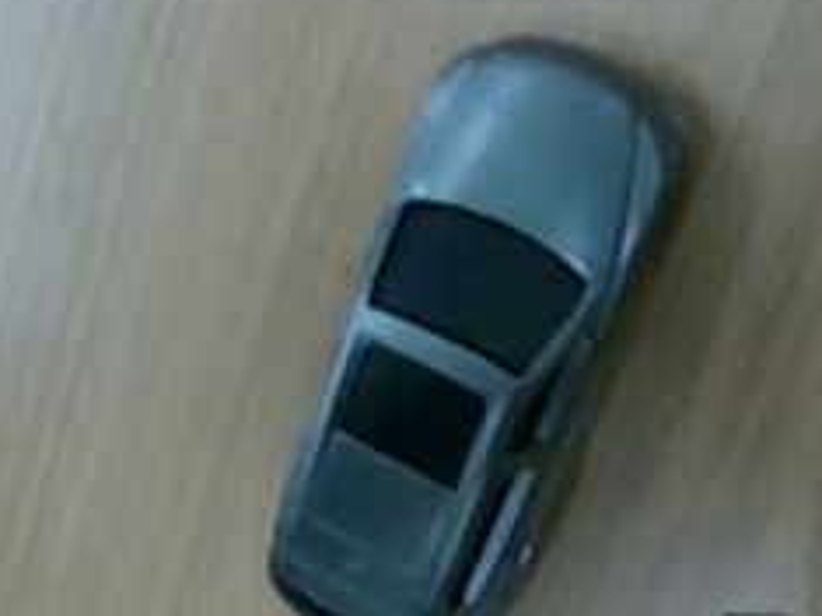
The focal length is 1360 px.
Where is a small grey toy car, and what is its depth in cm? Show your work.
Position in the image: (480, 348)
Endpoints: (355, 306), (586, 396)
Size in pixels = √((586 - 355)² + (396 - 306)²) = 248 px
Actual size ≈ 2.5 cm
Distance = focal length × actual size / size in pixels = 1360 × 2.5 / 248 = 13.7 cm
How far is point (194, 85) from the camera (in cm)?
16.3
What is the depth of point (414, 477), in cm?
13.5
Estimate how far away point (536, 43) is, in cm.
14.0
